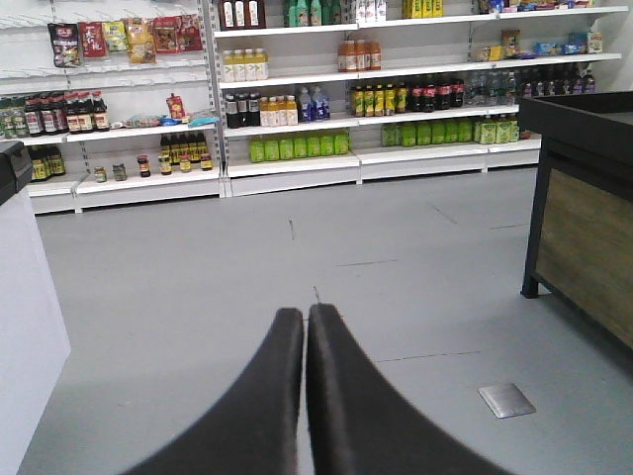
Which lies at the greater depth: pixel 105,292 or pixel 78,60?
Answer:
pixel 78,60
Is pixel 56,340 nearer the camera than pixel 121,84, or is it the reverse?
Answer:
pixel 56,340
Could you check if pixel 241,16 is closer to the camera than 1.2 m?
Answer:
No
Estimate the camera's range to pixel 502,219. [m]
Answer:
2.58
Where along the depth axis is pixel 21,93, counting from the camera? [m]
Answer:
3.13
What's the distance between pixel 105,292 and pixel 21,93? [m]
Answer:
1.81
